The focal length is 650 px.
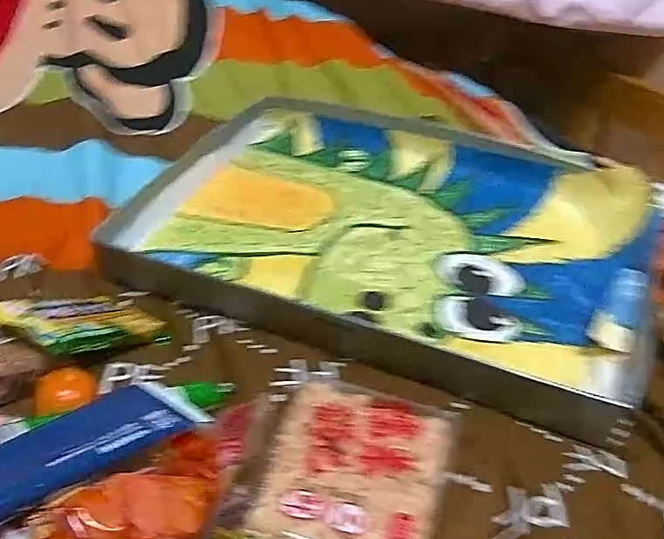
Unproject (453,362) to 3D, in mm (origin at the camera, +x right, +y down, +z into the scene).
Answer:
(64, 47, 336)

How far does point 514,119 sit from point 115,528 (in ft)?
1.868

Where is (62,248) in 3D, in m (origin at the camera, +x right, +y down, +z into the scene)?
(-0.191, -0.020, 0.441)

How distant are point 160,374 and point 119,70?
358mm

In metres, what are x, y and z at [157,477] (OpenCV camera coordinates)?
(-0.065, 0.078, 0.231)

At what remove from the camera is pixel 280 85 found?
0.611 m

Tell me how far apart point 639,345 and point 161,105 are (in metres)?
0.438

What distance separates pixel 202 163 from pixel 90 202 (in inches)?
3.96

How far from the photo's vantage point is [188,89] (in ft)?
1.930

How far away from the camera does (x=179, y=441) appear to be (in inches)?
10.56

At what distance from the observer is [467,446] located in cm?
29.9

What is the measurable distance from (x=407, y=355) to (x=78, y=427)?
175mm

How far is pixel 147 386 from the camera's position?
0.971 ft

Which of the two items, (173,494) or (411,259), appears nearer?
(173,494)

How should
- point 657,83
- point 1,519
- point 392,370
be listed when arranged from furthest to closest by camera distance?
point 657,83
point 392,370
point 1,519

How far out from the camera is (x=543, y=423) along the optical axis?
32.7 centimetres

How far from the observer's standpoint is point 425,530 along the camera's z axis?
0.789ft

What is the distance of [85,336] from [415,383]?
0.583ft

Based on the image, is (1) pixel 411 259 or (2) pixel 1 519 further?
(1) pixel 411 259

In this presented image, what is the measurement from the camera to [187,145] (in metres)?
0.553

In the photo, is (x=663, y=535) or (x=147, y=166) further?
(x=147, y=166)

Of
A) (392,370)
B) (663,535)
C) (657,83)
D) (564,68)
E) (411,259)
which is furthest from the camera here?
(564,68)

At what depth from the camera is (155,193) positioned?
0.480m
